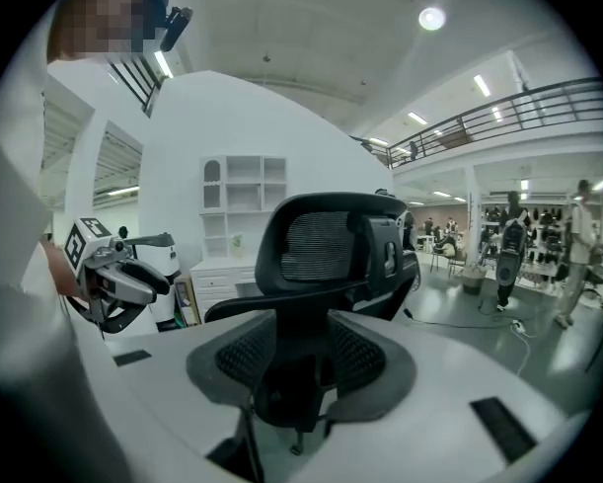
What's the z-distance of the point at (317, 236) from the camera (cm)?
24.0 centimetres

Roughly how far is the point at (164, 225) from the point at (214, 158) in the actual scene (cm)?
103.4 centimetres

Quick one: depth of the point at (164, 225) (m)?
1.444 metres

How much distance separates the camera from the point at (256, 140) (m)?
1.593 metres

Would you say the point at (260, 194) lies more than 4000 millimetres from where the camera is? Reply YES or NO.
NO

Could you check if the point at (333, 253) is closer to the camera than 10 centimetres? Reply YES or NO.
NO

